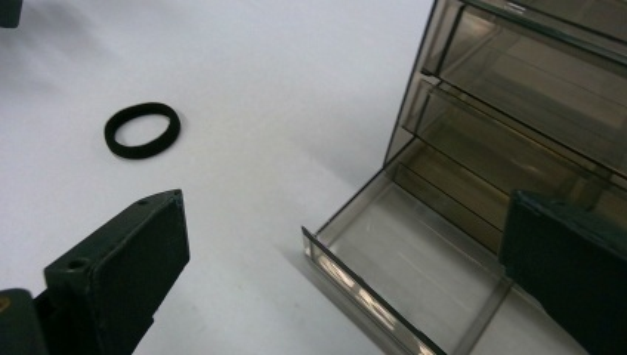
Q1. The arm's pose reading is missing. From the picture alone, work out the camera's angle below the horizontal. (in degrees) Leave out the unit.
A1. 55

